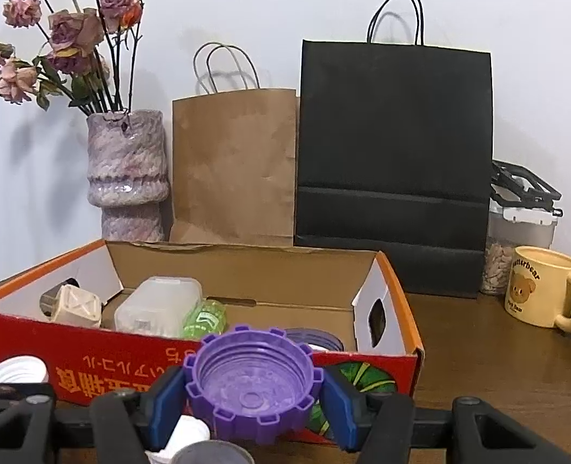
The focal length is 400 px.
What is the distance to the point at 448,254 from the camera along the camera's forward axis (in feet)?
1.633

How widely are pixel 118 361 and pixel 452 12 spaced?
651 mm

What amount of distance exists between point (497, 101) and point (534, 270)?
0.291m

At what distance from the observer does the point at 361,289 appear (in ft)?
1.425

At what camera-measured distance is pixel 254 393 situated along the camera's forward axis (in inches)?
5.51

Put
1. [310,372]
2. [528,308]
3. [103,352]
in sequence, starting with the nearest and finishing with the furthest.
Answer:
[310,372]
[103,352]
[528,308]

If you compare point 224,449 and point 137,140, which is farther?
point 137,140

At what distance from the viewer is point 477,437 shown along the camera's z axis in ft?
0.224

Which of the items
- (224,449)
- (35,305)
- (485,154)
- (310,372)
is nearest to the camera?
(310,372)

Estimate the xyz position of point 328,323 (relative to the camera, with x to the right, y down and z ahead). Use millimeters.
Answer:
(45, 95, 412)

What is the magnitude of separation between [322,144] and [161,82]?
33.4 cm

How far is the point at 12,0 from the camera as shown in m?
0.476

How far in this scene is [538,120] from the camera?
53.9cm

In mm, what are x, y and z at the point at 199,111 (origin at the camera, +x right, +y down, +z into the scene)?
(-132, -192, 606)

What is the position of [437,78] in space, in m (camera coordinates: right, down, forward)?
(0.197, -0.201, 0.465)

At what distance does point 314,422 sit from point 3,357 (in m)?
0.243

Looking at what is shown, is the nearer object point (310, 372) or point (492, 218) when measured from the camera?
point (310, 372)

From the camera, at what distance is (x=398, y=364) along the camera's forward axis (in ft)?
0.687

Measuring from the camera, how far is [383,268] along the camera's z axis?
379mm

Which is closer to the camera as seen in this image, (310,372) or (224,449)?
(310,372)

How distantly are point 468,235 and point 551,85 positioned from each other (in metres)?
0.320

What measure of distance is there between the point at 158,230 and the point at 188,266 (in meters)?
0.208

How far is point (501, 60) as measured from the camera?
533 mm
